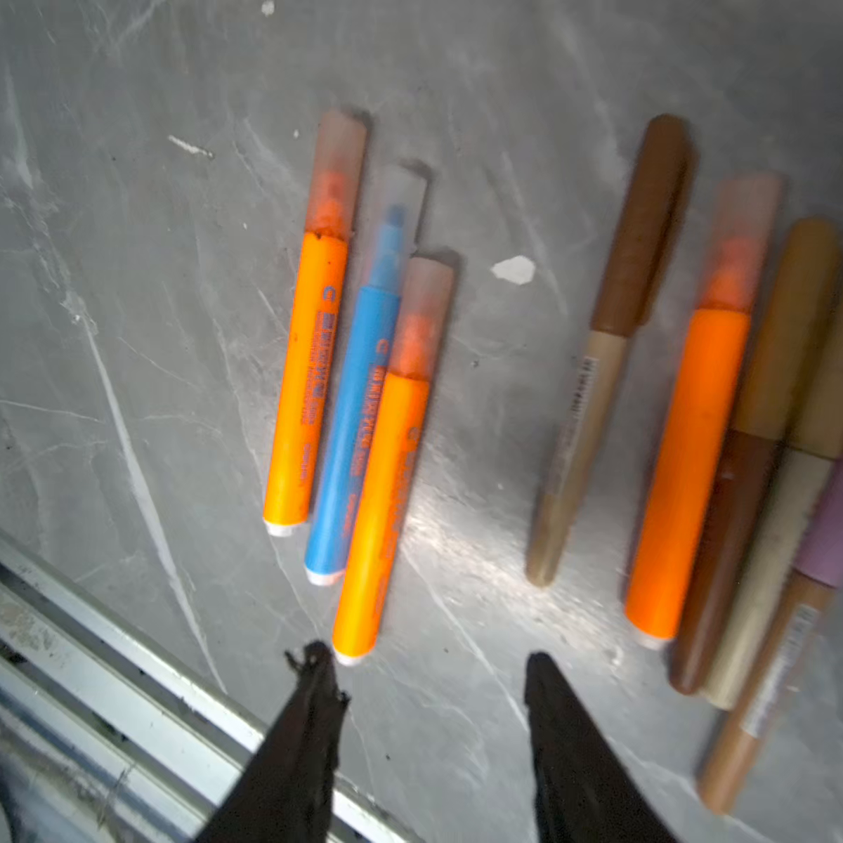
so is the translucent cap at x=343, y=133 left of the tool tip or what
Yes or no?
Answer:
yes
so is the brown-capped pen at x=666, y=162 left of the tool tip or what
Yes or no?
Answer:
no
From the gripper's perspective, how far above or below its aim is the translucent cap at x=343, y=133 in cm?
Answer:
up by 9.4cm
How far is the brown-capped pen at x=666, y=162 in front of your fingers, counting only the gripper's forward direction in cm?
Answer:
~8.6cm
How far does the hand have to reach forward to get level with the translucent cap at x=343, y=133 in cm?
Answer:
~11.0cm
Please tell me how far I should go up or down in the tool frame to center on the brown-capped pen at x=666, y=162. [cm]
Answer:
up by 8.7cm
